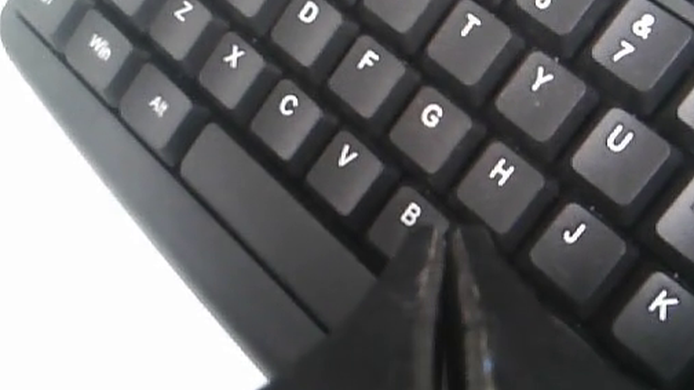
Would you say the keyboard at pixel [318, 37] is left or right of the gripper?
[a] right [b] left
[b]
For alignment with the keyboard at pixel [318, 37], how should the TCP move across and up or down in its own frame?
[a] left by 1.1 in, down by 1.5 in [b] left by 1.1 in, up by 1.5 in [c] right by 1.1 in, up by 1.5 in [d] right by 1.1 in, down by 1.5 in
[b]
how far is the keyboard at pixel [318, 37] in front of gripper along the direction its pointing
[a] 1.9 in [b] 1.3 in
[a]
